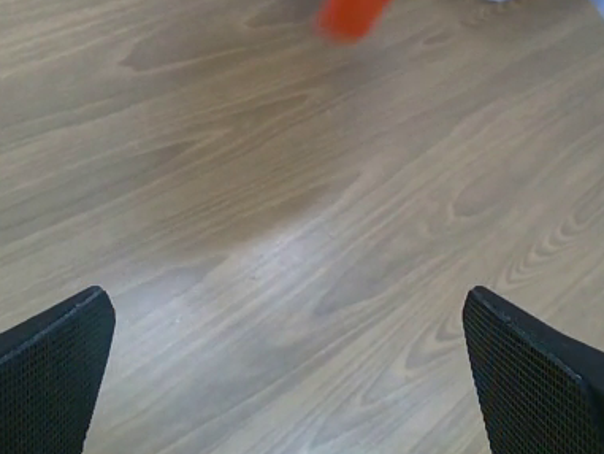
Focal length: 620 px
Prompt: Is the surface at 294,329 nearer the camera than the surface at 343,69 is?
A: Yes
B: No
Response: A

Prompt: Compute the norm of the vector from the surface at 248,264 to the surface at 262,216.
A: 2 cm
B: 4 cm
Response: B

Prompt: From where this photo was taken, how far away is the surface at 262,216?
A: 175 cm
B: 86 cm
C: 43 cm
D: 352 cm
Response: C

Prompt: depth from camera for the surface at 295,354
A: 21 cm
B: 40 cm
Response: B

Prompt: How far away from the viewer does the surface at 108,27 sit?
A: 77 cm
B: 137 cm
C: 245 cm
D: 43 cm
Response: D

Prompt: how far away is the surface at 238,337 from the camera in this shot
A: 176 cm
B: 39 cm
C: 18 cm
D: 83 cm
Response: B

Prompt: What's the distance to the surface at 248,264 from the camera position?
A: 41 cm
B: 22 cm
Response: A

